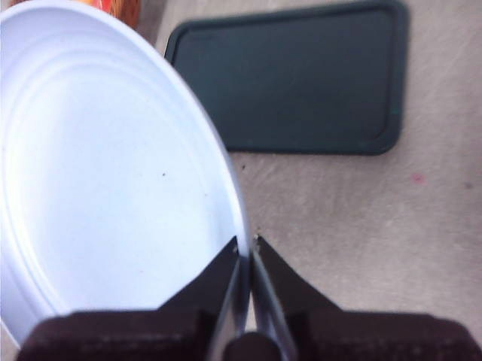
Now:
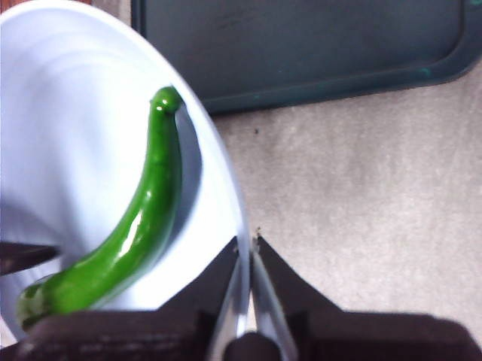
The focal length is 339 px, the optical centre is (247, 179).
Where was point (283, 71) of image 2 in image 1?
[271, 129]
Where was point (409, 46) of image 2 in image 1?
[354, 129]
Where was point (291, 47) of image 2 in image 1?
[279, 115]
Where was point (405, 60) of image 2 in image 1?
[350, 137]
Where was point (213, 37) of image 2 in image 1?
[223, 97]
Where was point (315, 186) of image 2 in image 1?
[280, 211]
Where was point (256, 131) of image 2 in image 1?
[243, 167]
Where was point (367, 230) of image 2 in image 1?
[313, 245]
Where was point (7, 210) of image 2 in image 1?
hidden
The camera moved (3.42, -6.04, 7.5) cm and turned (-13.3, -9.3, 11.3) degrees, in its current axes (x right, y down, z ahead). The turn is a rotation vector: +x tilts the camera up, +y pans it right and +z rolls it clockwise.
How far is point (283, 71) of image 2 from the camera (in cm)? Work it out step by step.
Same point in image 1: (271, 129)
Lens distortion: small
With the camera's turn undone = (271, 129) rotated by (13.3, 9.3, -11.3) degrees = (311, 32)
Disparity in y = 32 - 71 = -39 px
Pixels from centre = 32 - 179 = -147 px
Depth = (focal length * move down - pixels from centre * move ahead) / disparity = (339 * (-6.04) - (-147) * 7.5) / (-39) = (-2047.56 - (-1102.5)) / (-39) = -945.06 / (-39) = 24.2 cm
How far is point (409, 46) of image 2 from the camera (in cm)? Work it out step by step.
Same point in image 1: (354, 129)
Lens distortion: small
With the camera's turn undone = (354, 129) rotated by (13.3, 9.3, -11.3) degrees = (407, 8)
Disparity in y = 8 - 46 = -38 px
Pixels from centre = 8 - 179 = -171 px
Depth = (focal length * move down - pixels from centre * move ahead) / disparity = (339 * (-6.04) - (-171) * 7.5) / (-38) = (-2047.56 - (-1282.5)) / (-38) = -765.06 / (-38) = 20.1 cm
